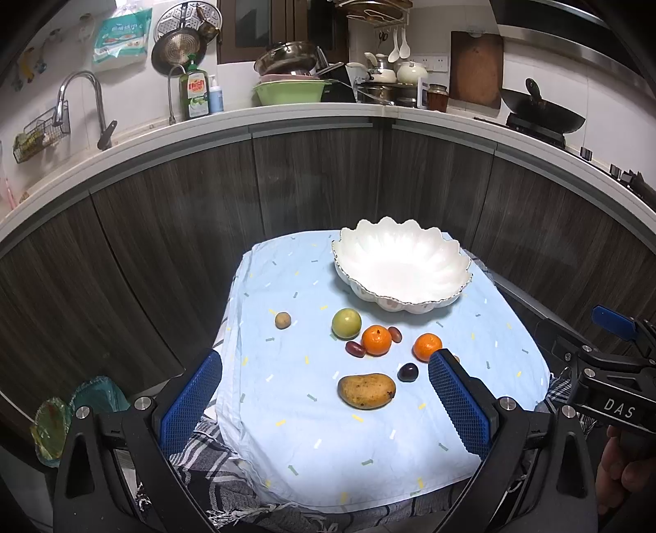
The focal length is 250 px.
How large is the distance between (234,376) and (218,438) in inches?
4.15

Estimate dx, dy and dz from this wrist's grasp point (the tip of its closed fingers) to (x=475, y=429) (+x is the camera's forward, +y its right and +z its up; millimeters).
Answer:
(-68, 51, -16)

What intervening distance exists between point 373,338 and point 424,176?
546 millimetres

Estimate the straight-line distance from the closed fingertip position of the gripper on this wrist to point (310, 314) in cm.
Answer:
30.9

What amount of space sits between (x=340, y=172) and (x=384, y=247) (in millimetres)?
300

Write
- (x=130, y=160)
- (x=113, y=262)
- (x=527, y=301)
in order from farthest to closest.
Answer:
(x=527, y=301)
(x=113, y=262)
(x=130, y=160)

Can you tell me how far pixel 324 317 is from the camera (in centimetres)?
43.2

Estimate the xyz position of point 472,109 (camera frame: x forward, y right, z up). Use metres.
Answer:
(0.815, 0.673, 0.773)

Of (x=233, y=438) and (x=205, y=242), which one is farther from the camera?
(x=205, y=242)

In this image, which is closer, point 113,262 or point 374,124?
point 113,262

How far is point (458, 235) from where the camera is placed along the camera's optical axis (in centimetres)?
65.3

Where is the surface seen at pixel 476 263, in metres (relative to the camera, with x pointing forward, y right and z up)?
(0.542, 0.374, 0.036)

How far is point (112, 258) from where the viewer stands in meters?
0.43

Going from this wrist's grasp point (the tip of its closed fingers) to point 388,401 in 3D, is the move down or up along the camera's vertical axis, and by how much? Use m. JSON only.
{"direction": "down", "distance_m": 0.122}

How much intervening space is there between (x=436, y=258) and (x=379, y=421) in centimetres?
38.0

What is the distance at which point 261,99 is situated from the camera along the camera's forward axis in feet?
2.69

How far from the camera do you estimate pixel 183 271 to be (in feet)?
1.88

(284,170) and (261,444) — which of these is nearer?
(261,444)

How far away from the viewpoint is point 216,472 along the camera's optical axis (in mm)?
201

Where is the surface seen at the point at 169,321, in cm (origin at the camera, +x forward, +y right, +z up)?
(60.9, -44.2, -12.1)

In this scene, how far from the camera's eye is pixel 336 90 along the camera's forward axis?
957 millimetres

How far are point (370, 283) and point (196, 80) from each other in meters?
0.93

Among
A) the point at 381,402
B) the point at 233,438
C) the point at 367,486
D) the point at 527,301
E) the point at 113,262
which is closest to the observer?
the point at 367,486

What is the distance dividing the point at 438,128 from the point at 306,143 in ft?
1.20

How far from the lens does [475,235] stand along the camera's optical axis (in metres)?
0.60

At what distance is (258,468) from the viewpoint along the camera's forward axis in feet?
0.73

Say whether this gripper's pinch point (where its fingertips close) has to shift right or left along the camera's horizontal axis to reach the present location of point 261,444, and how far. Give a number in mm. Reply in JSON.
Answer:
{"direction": "left", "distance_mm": 79}
